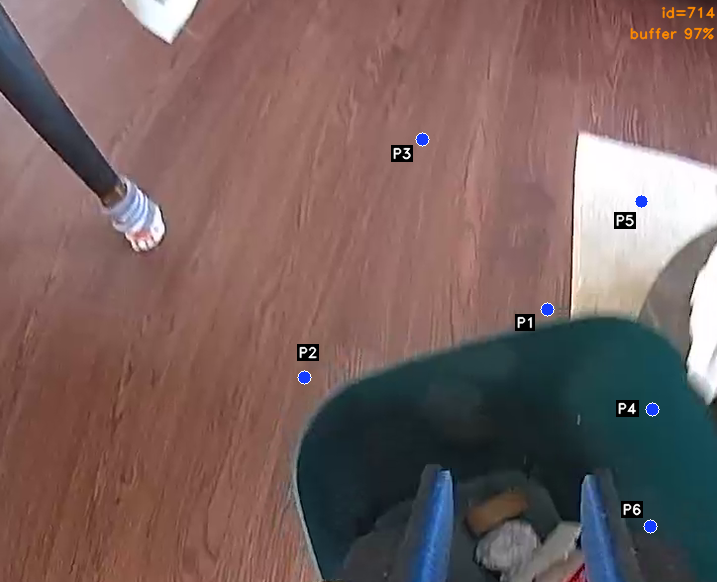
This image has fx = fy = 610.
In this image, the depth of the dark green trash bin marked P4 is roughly 33 centimeters.
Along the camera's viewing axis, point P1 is 64 centimeters out.
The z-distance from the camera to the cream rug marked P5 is 71 centimeters.
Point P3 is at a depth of 76 centimeters.
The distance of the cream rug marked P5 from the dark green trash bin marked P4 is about 46 centimeters.
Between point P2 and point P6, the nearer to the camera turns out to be point P6.
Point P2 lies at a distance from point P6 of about 36 centimeters.
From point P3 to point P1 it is 28 centimeters.
